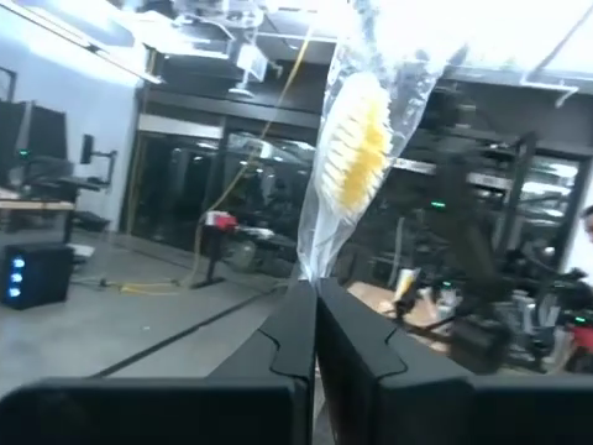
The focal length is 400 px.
Operator: Tell me: the point at (135, 233) or the point at (21, 262), which is nearer the camera?
Robot: the point at (21, 262)
Operator: The point at (127, 111) — depth?
Robot: 5.51 metres
Operator: Does the point at (16, 218) appear deeper in the image than the point at (179, 276)?
Robot: no
Operator: Estimate the camera's range to the point at (177, 357).
Robot: 2.96 metres
Operator: Would the point at (156, 375) be more than 4 metres from the camera in this shot?
Robot: no
Operator: what's the real distance the point at (177, 357) to the point at (127, 111)
Robot: 3.90 metres
